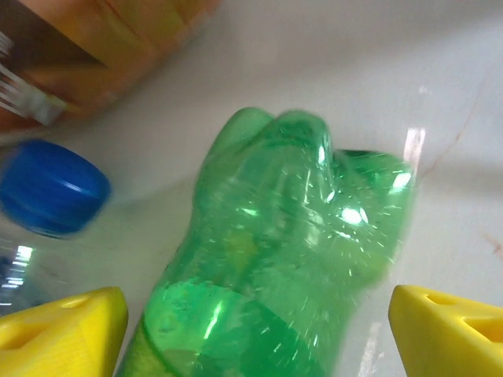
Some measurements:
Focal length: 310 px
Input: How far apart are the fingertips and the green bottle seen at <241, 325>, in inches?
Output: 0.8 in
